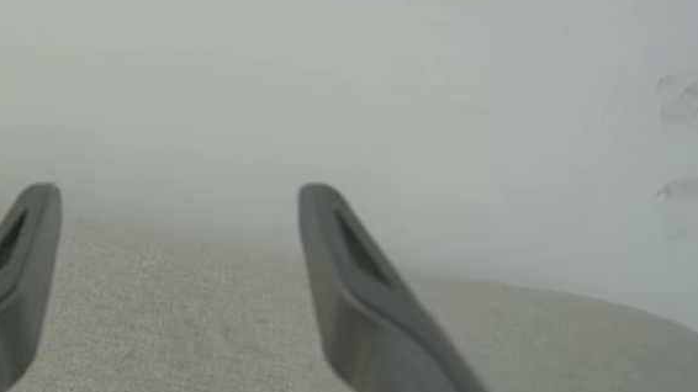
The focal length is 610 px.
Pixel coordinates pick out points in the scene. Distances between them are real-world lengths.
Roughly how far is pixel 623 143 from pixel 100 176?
486mm

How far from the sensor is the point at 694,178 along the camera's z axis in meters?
0.63

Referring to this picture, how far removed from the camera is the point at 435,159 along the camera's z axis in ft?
1.99

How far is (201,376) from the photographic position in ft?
1.08

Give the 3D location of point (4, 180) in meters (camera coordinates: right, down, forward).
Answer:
(-0.366, -0.015, 0.588)

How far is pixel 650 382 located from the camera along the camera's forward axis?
0.43 metres

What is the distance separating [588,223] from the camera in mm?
651

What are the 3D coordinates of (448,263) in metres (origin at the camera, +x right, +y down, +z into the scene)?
(0.094, 0.067, 0.668)

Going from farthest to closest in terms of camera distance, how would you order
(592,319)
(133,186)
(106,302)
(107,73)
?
(133,186) > (107,73) > (592,319) > (106,302)

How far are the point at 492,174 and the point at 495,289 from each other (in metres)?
0.16

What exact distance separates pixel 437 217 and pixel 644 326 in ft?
0.66

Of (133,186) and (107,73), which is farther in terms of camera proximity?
(133,186)

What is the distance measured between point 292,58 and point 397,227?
0.20 metres

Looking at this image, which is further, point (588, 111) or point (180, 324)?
point (588, 111)

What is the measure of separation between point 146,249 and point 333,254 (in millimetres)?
362

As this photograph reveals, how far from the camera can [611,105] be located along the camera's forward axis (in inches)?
23.21

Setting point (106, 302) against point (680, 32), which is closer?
point (106, 302)

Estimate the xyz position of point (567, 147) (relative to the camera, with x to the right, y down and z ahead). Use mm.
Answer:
(186, -44, 607)

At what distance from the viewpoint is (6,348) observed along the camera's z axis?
74mm

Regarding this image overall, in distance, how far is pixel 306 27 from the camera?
0.53m

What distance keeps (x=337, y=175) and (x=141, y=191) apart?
0.20 m

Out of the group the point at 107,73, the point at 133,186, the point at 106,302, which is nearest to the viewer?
the point at 106,302

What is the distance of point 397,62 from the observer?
554 millimetres
